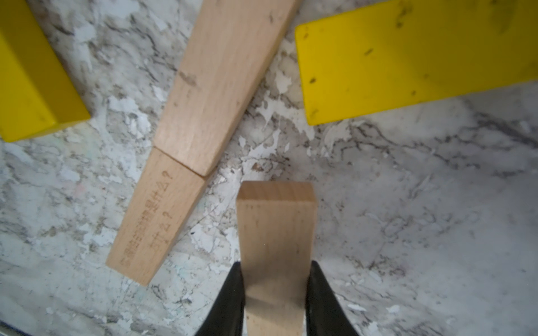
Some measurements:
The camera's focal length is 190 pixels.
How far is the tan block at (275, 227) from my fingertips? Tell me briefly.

Estimated at 3.8 cm.

